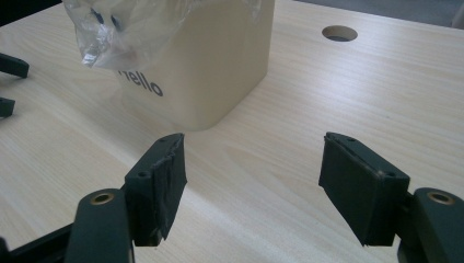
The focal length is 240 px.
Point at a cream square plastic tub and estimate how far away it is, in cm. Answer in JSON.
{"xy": [208, 66], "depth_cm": 19.4}
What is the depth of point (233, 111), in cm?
25.7
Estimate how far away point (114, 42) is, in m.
0.18
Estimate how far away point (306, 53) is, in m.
0.32
